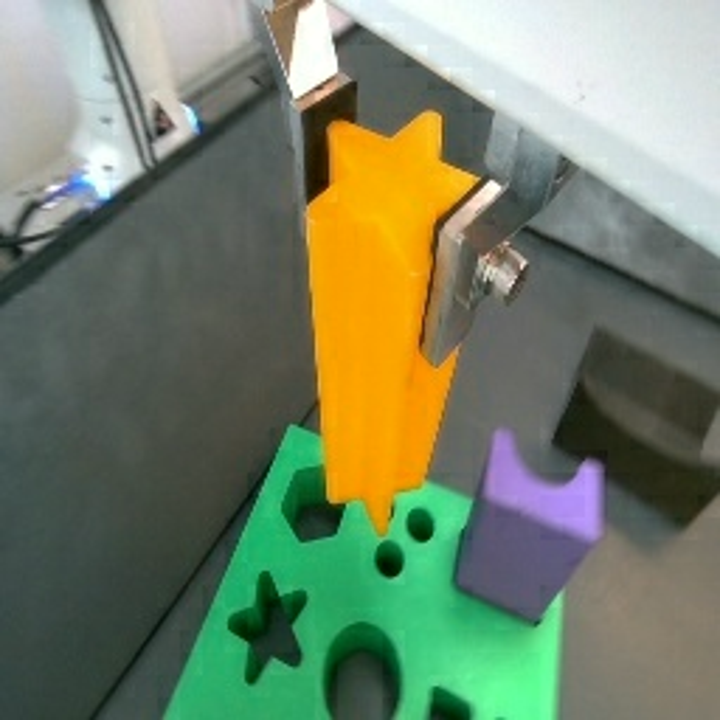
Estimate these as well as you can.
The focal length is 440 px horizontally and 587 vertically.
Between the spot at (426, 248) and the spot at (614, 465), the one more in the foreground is the spot at (426, 248).
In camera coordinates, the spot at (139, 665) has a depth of 33.7 cm.
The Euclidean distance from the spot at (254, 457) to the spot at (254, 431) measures 1.7 cm.
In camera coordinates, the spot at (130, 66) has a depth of 47.2 cm.
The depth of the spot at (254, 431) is 40.8 cm.
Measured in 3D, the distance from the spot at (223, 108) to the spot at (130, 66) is 40.0 cm.
